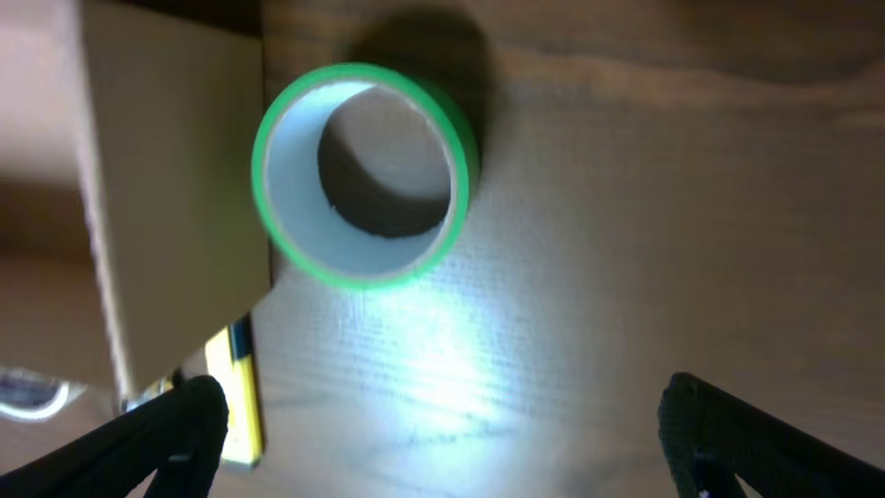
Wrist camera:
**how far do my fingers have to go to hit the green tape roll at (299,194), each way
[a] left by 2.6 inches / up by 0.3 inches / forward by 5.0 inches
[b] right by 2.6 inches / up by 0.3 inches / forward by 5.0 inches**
[a]

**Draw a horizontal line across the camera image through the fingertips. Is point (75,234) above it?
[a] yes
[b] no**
[a]

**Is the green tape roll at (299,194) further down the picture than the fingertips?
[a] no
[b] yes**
[a]

